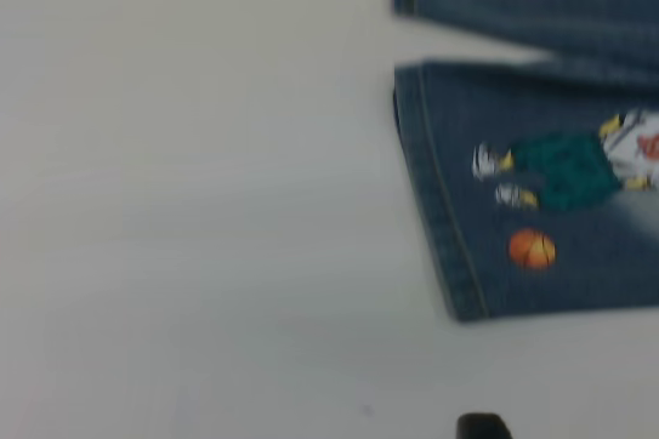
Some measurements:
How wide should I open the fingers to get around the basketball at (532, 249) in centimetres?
Approximately 2.4 centimetres
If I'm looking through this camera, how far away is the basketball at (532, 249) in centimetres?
Approximately 39.8 centimetres
